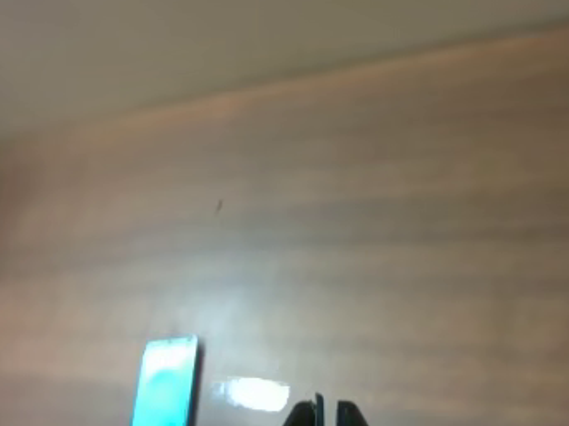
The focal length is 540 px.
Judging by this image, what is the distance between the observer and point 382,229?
512 millimetres

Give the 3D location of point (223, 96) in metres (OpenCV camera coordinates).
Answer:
(-0.079, -0.152, 0.719)

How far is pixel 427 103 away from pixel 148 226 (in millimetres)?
361

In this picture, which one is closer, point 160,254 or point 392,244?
point 392,244

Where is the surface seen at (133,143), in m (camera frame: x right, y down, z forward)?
(-0.207, -0.096, 0.767)

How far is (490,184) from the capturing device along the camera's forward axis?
480 millimetres

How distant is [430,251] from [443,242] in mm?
14

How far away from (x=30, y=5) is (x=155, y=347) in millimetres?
418

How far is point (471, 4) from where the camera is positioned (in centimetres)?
52.9

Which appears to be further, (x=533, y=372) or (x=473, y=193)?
(x=473, y=193)

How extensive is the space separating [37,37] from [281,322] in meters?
0.478

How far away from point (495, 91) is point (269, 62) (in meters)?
0.273

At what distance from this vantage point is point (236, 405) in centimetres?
50.3

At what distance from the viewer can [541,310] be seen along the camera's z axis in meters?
0.409

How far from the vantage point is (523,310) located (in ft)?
1.365

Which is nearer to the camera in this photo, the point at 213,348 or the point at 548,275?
the point at 548,275

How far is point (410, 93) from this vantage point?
1.879 feet

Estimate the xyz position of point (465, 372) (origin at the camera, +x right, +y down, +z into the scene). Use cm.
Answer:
(14.5, 12.8, 41.6)

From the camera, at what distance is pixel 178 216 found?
656 mm

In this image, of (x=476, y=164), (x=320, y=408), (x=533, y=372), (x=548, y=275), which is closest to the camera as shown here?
(x=533, y=372)

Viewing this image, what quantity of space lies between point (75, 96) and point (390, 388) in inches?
24.07

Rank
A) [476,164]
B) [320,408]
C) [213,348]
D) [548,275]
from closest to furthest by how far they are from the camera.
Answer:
[548,275]
[320,408]
[476,164]
[213,348]

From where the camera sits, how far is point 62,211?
77.4 centimetres
